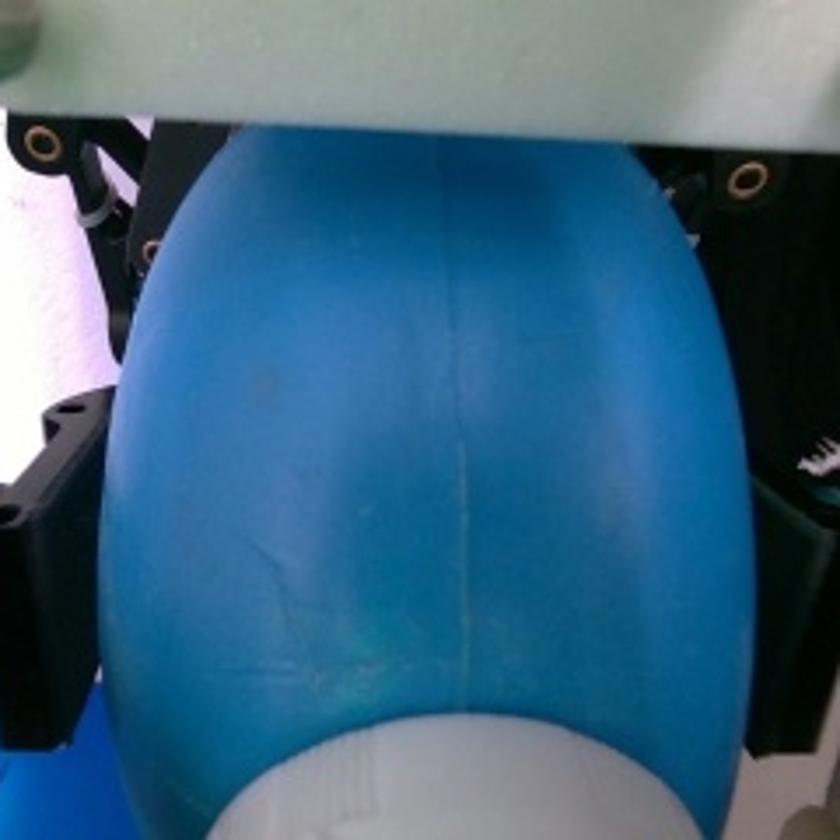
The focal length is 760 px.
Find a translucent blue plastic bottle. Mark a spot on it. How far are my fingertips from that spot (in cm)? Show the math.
Where the fingertips would meet: pixel (376, 470), depth ≈ 11.4 cm
Translucent blue plastic bottle: pixel (428, 498), depth ≈ 6.1 cm
Forward = object depth - fingertip depth = 6.1 - 11.4 = -5.3 cm
Right of the fingertips ≈ 0.0 cm
Down from the fingertips ≈ -0.1 cm
Total distance = √(forward² + right² + down²) = √((-5.3)² + 0.0² + (-0.1)²) = 5.3 cm
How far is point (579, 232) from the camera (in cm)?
6.7
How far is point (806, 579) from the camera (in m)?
0.078
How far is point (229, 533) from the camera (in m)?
0.062
